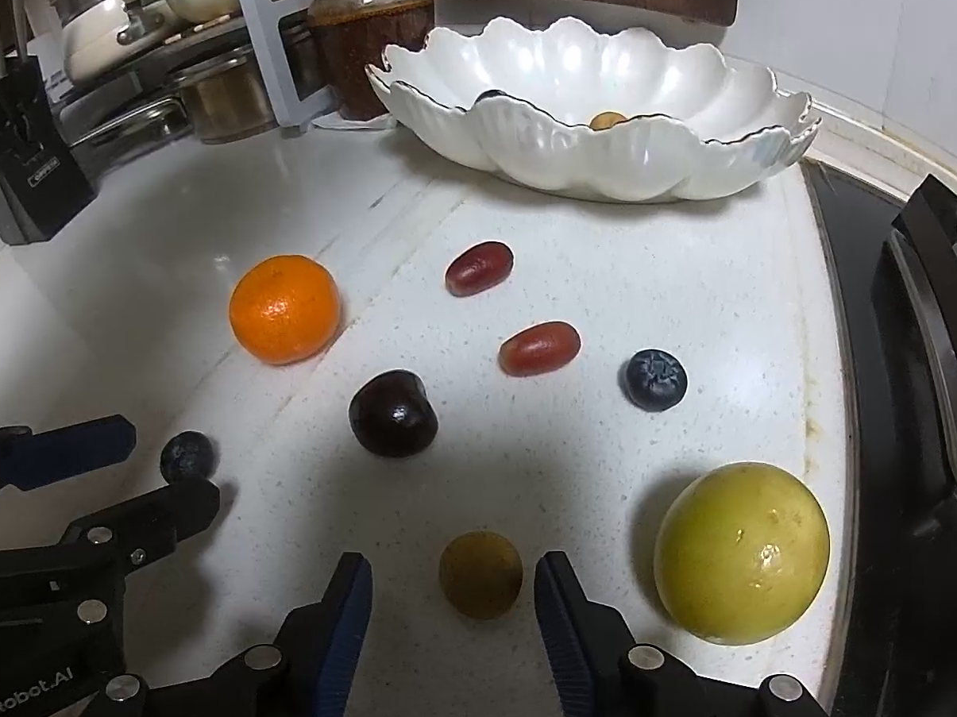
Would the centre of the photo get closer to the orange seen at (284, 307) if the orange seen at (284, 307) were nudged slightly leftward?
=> no
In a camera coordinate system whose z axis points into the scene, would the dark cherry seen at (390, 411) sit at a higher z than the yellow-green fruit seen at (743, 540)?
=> yes
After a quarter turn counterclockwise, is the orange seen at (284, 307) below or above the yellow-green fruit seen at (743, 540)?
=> below
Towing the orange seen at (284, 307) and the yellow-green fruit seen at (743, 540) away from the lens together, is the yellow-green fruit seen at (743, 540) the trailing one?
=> yes
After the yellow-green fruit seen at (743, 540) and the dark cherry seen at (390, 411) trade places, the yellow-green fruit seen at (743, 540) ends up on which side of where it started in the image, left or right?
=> left
